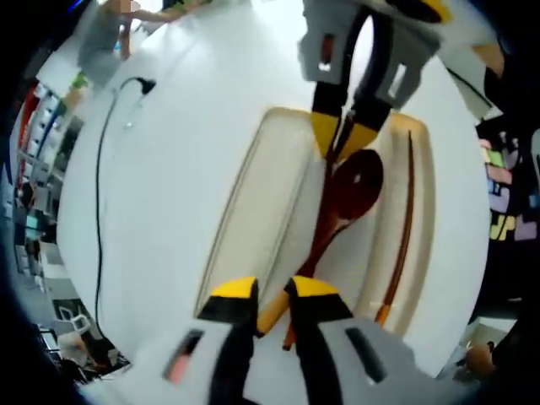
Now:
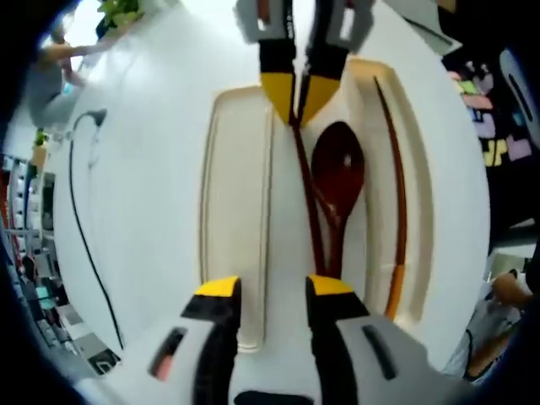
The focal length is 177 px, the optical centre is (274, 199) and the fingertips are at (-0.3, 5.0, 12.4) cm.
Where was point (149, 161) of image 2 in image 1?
[188, 145]
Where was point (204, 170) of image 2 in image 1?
[239, 172]
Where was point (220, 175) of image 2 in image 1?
[252, 181]
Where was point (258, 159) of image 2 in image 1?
[290, 178]
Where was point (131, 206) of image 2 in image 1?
[157, 179]
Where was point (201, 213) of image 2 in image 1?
[227, 207]
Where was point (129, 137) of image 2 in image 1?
[174, 115]
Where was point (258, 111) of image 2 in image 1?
[301, 135]
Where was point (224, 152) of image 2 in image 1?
[261, 162]
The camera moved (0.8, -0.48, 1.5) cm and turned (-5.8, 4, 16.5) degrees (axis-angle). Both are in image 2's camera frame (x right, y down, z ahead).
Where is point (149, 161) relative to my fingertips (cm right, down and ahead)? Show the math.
In image 1: (188, 145)
Lens distortion: too large to triangulate
Estimated depth ≈ 15.1 cm
Right of the camera ≈ -13.4 cm
Down from the camera ≈ -4.1 cm
From the fingertips = (right, down, depth) − fingertips = (-13.4, -4.1, 15.1) − (-0.3, 5.0, 12.4) = (-13.1, -9.1, 2.7) cm
Would closing now pinch that exact spot? no
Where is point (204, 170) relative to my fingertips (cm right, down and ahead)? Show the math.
In image 1: (239, 172)
Lens distortion: too large to triangulate
Estimated depth ≈ 13.9 cm
Right of the camera ≈ -5.9 cm
Down from the camera ≈ -2.4 cm
From the fingertips = (right, down, depth) − fingertips = (-5.9, -2.4, 13.9) − (-0.3, 5.0, 12.4) = (-5.6, -7.4, 1.5) cm
Would closing now pinch that exact spot? no
